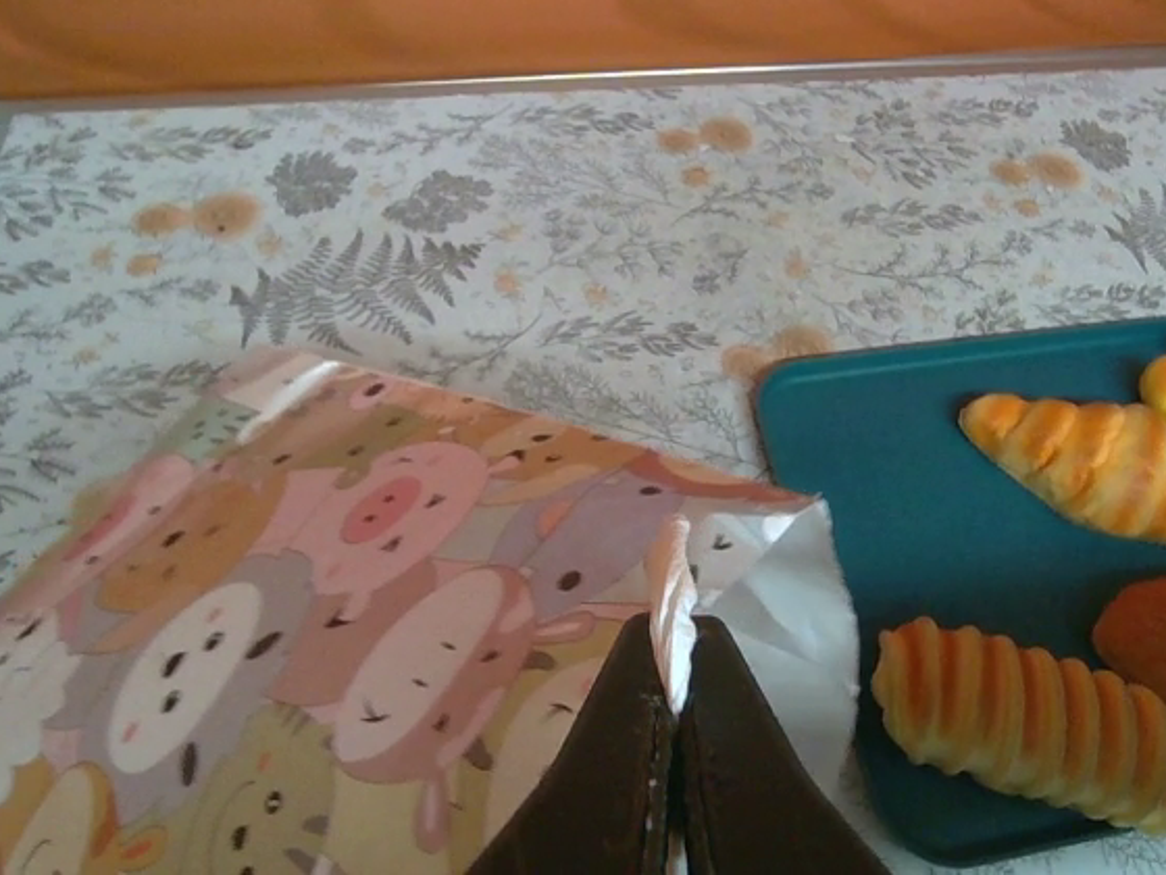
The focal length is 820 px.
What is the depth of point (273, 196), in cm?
54.1
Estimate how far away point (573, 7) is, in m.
0.63
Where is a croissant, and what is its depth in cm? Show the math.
Position in the image: (1106, 463)
Opposite edges: (1088, 525), (1113, 405)
Size in pixels = √((1113 - 1088)² + (525 - 405)²) = 123 px
Real size ≈ 6.7 cm
Distance = focal length · real size / size in pixels = 820 · 6.7 / 123 = 44.7 cm
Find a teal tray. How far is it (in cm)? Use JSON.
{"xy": [940, 540], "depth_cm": 44.2}
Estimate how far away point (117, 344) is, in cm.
46.6
